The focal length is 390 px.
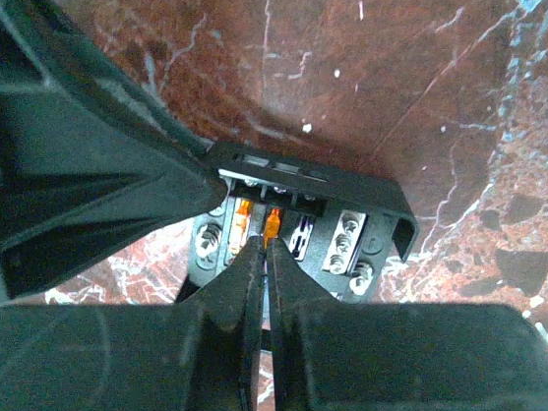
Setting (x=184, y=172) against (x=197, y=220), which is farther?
(x=197, y=220)

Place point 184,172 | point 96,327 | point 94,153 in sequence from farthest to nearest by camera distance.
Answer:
point 184,172
point 94,153
point 96,327

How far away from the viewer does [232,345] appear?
46 mm

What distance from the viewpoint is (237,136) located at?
166 millimetres

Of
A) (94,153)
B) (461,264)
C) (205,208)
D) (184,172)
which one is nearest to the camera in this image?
(94,153)

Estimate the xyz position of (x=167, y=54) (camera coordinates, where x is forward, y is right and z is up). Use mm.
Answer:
(153, -43, 61)

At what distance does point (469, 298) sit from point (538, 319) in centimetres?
3.6

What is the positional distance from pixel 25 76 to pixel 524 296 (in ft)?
0.701

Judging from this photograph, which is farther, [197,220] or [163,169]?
[197,220]

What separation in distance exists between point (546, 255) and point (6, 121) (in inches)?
8.14

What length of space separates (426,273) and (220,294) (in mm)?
131

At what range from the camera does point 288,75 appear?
0.498 feet

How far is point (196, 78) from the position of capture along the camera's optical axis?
0.513ft

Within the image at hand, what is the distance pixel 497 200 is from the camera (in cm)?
16.6

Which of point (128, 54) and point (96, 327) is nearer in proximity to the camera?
point (96, 327)

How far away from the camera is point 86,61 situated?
0.109m

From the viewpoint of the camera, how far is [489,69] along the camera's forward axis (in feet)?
0.469

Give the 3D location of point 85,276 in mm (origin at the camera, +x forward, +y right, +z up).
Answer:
(213, -105, -40)

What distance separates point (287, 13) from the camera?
0.142 meters

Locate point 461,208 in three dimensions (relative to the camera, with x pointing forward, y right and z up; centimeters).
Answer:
(16.9, 8.2, -0.1)

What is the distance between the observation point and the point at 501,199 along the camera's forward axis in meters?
0.165

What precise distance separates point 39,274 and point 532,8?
0.595ft

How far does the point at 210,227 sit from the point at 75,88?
0.297ft
